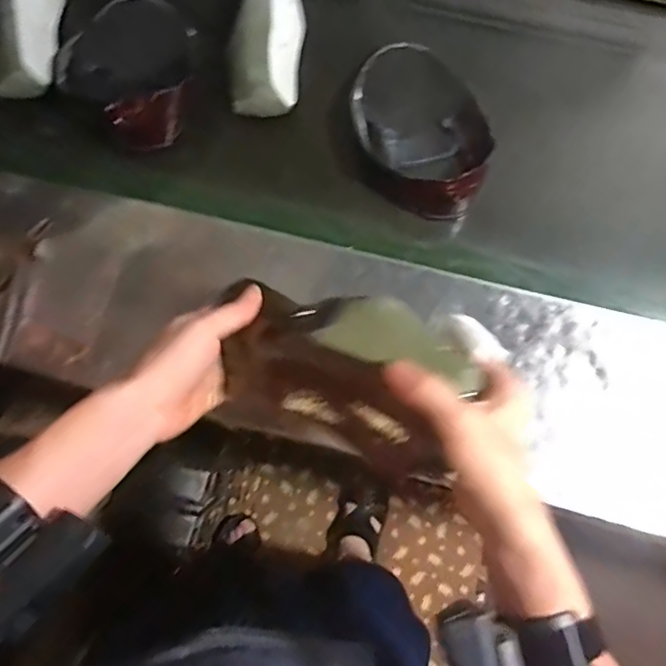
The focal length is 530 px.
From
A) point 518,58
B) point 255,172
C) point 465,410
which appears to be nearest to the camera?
point 465,410

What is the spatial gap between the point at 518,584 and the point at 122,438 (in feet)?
0.930

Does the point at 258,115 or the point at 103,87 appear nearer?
the point at 258,115

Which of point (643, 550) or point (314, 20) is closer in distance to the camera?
point (314, 20)

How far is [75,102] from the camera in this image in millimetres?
773

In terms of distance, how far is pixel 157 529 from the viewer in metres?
1.399

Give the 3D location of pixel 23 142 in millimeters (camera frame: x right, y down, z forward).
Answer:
(-446, -284, 839)

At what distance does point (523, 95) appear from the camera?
89.9cm

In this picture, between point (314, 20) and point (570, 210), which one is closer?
point (314, 20)

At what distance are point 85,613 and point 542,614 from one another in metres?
1.287

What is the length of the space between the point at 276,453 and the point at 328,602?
0.387 meters

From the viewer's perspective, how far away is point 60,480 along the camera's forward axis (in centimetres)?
38.3

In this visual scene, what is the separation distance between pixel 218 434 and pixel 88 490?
1.140 meters

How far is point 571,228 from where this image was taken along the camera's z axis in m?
0.999

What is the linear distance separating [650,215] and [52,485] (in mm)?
998

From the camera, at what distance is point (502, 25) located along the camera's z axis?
0.821m

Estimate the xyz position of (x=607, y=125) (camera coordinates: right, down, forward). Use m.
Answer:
(0.505, -0.382, 0.888)

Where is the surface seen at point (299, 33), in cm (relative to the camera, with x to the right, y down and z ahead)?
(-4.3, -41.2, 71.3)

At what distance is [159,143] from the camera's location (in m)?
0.715

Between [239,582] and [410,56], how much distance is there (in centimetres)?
122.4

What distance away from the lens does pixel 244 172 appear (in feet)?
2.465

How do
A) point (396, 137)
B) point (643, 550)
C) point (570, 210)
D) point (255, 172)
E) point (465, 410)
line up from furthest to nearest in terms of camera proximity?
point (643, 550) > point (570, 210) > point (255, 172) > point (396, 137) > point (465, 410)

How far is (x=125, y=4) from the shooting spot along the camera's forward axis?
0.797 metres
